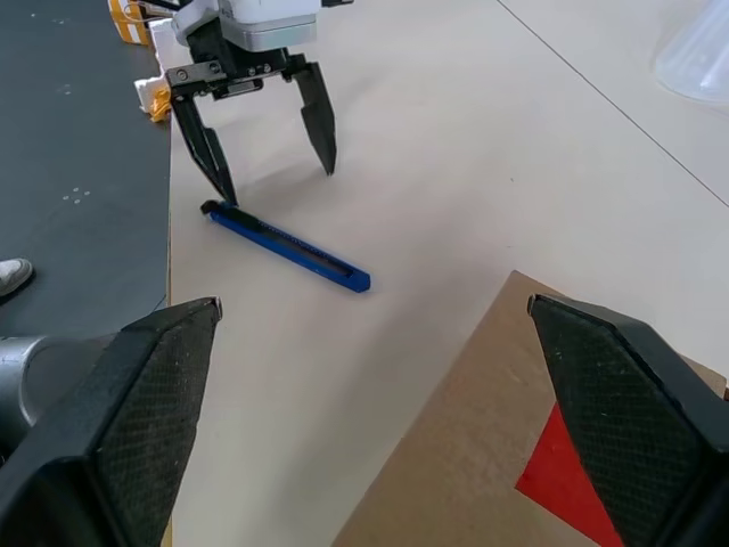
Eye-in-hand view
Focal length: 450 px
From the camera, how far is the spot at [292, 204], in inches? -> 12.0 inches.
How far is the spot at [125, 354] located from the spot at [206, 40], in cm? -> The distance is about 24.4 centimetres.
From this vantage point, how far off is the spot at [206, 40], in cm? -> 25.6 centimetres or so.
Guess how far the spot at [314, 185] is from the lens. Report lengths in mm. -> Around 317 millimetres.
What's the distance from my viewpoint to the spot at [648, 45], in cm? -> Looks like 47.0 centimetres.
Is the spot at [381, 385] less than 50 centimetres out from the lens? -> Yes.
